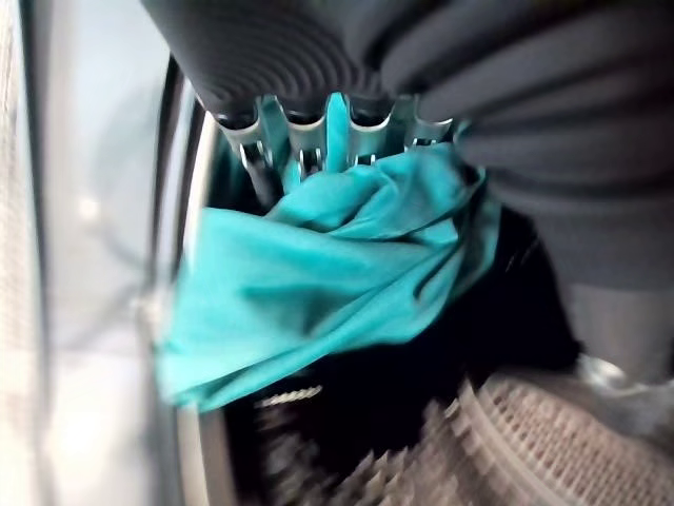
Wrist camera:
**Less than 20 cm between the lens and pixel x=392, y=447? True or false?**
True.

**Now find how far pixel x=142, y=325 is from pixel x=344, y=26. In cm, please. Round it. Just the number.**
18

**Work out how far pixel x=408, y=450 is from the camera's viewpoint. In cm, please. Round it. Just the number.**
13

